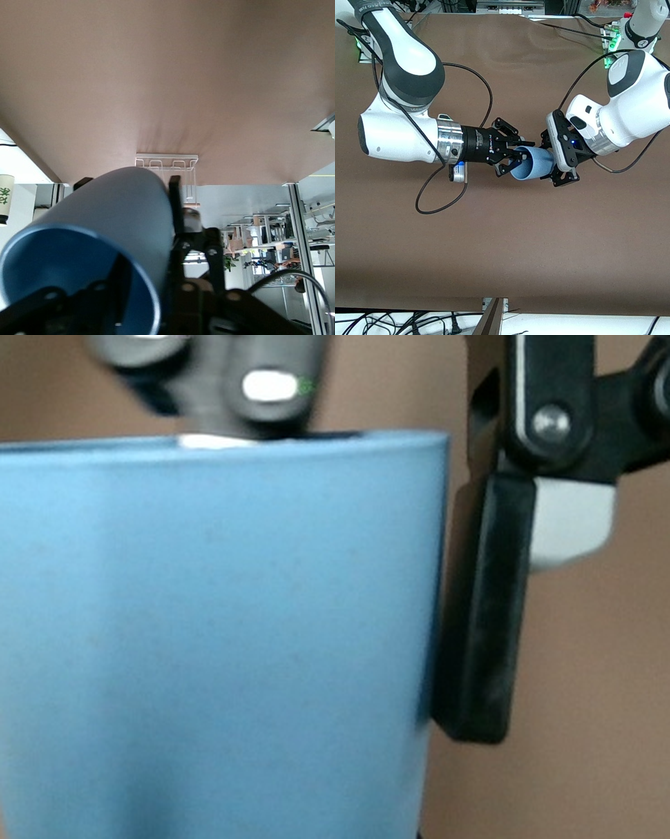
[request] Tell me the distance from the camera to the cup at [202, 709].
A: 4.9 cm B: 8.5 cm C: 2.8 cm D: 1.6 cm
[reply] B: 8.5 cm
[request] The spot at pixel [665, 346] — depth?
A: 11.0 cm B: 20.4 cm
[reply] A: 11.0 cm
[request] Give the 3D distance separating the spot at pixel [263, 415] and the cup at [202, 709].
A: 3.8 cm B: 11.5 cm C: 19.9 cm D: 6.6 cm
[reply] A: 3.8 cm
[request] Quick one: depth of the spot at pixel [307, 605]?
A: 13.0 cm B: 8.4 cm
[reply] B: 8.4 cm
